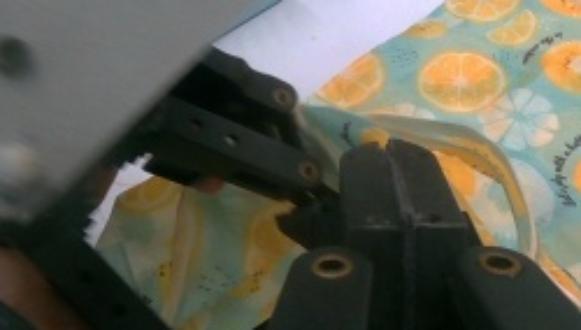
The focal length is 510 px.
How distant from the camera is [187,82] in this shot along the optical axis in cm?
13.3

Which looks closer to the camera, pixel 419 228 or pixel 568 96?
pixel 419 228

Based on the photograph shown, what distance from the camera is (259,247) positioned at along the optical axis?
21.3 cm

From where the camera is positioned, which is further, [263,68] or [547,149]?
[263,68]

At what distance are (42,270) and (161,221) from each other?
0.125 metres

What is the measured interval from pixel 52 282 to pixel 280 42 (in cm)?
27.9

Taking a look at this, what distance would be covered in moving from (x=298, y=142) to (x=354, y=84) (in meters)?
0.162

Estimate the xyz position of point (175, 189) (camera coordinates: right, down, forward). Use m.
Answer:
(-0.052, 0.011, 0.241)

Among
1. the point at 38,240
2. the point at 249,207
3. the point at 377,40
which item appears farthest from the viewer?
the point at 377,40

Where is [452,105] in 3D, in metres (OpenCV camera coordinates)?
(0.094, -0.034, 0.285)

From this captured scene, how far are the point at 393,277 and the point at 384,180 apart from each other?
0.95 inches

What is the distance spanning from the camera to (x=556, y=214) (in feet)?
0.755

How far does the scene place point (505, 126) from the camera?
10.56 inches

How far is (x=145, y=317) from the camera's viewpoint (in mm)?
95

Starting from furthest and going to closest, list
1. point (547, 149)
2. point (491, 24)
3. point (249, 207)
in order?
point (491, 24) → point (547, 149) → point (249, 207)

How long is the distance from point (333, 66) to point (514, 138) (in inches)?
5.06

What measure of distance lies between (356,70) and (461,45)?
0.068m

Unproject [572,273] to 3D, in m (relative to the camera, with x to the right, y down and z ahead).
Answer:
(0.125, 0.048, 0.213)

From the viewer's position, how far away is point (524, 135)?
0.858 feet

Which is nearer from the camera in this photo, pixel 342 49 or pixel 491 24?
pixel 491 24

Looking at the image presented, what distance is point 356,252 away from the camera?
8.0cm

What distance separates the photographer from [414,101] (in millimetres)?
294

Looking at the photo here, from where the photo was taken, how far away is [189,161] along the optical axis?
0.423ft
